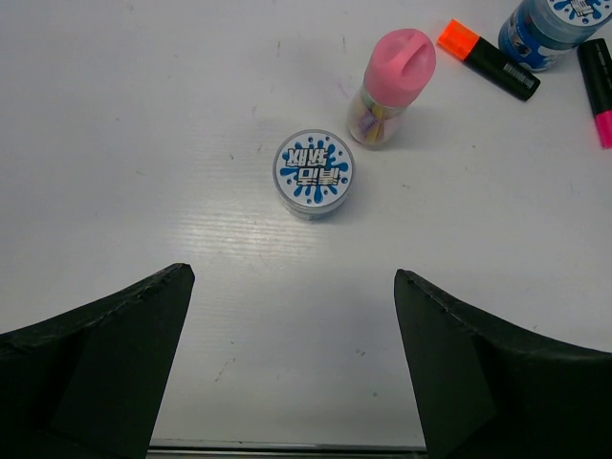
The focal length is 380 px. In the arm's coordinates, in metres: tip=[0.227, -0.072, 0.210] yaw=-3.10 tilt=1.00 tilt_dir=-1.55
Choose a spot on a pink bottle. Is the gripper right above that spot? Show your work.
Pink bottle: pixel (400, 69)
Where the gripper would land: (293, 275)
Error right in the picture ≈ 0.065 m
Error up in the picture ≈ 0.126 m
Picture right, in the arm's axes = (cos(yaw), sin(yaw)) = (cos(-3.10), sin(-3.10)) = (-0.999, -0.042)
Picture up, in the arm's axes = (-sin(yaw), cos(yaw)) = (0.042, -0.999)
Move = error right * picture right + error up * picture up = 0.065 * (-0.999, -0.042) + 0.126 * (0.042, -0.999) = (-0.060, -0.129) m
Target = tip + move = (0.227, -0.072) + (-0.060, -0.129) = (0.167, -0.201) m
Length of the move = sqrt((-0.060)^2 + (-0.129)^2) = 0.142 m
Lined up (within 0.02 m)? 0.142 >= 0.02, so no
